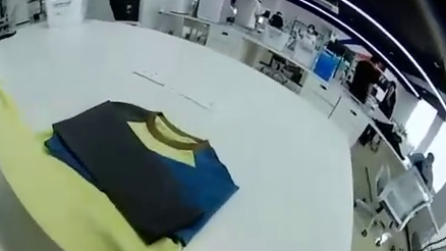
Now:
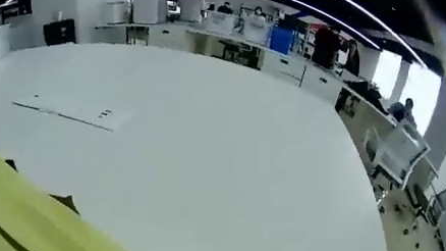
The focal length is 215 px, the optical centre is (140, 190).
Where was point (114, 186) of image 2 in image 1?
[224, 142]
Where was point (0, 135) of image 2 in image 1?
[138, 94]
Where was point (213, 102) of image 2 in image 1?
[266, 113]
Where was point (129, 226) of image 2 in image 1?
[233, 160]
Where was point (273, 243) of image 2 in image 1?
[289, 185]
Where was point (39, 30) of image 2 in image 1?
[105, 2]
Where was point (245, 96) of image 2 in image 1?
[285, 114]
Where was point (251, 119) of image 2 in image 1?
[286, 129]
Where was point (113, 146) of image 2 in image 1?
[218, 123]
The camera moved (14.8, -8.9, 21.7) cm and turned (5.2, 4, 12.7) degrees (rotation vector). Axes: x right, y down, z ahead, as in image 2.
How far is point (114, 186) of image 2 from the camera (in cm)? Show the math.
In image 1: (224, 142)
Lens distortion: too large to triangulate
Depth ≈ 21.6 cm
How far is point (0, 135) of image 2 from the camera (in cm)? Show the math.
In image 1: (138, 94)
Lens distortion: too large to triangulate
Depth ≈ 29.5 cm
